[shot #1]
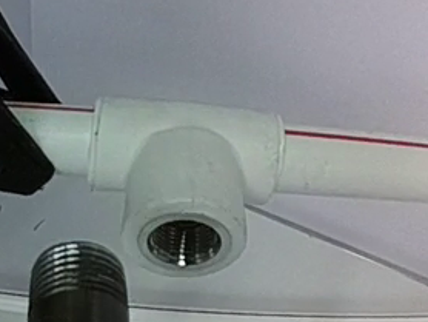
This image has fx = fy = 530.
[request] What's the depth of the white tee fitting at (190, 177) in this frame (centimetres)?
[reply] 15.8 centimetres.
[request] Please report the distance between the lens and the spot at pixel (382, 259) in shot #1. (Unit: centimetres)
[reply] 73.2 centimetres.
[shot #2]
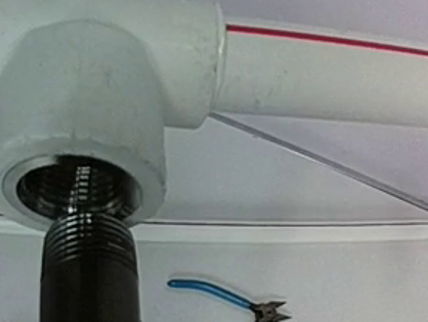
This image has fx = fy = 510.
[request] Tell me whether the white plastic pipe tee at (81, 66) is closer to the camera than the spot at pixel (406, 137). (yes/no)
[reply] Yes.
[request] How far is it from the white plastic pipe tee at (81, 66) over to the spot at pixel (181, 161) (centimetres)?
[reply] 53.2 centimetres.
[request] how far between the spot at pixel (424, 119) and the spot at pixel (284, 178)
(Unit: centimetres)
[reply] 51.2 centimetres.
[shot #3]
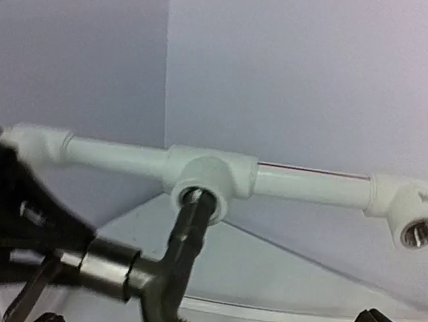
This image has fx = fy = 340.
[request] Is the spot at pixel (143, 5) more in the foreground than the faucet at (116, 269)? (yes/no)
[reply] No.
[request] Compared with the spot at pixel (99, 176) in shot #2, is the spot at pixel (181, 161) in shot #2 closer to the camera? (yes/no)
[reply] No.
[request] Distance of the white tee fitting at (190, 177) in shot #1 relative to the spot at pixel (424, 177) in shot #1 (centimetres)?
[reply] 9.7 centimetres.
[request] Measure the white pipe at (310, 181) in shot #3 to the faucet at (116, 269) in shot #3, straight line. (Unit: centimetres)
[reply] 14.5 centimetres.
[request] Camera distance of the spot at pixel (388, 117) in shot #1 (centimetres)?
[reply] 63.1 centimetres.
